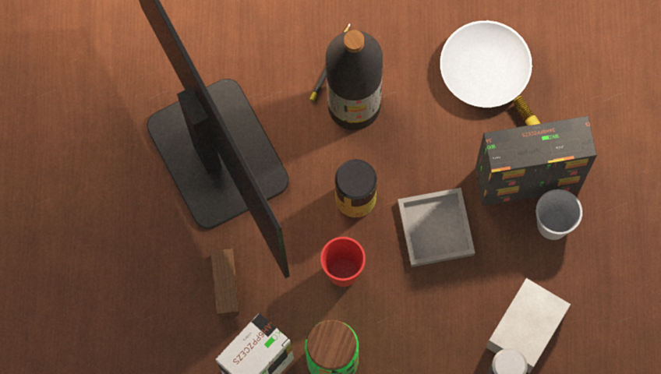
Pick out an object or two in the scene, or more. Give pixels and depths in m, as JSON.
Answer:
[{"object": "bowl", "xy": [486, 64], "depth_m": 2.832}, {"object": "jar", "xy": [332, 348], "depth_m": 2.567}]

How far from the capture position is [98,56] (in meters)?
2.849

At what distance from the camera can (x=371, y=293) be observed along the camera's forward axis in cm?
273.6

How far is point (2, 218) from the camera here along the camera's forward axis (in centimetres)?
277.7

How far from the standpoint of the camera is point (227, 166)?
2.673 meters

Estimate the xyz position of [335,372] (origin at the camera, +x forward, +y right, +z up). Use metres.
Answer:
(2.576, 0.008, -0.280)

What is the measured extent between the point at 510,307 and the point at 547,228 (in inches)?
5.38

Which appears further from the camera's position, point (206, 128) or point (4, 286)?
point (4, 286)

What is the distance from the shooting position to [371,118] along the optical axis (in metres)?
2.779

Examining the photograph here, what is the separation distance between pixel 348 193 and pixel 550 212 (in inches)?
13.74

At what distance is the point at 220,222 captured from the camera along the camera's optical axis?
2761mm

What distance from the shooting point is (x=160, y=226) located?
2.770m

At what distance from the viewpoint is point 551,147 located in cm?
258.9

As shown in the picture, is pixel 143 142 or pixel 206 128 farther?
pixel 143 142

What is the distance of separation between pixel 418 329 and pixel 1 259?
68.5cm

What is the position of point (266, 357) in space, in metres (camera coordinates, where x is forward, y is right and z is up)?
(2.542, -0.095, -0.254)

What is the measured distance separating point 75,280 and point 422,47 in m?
0.689
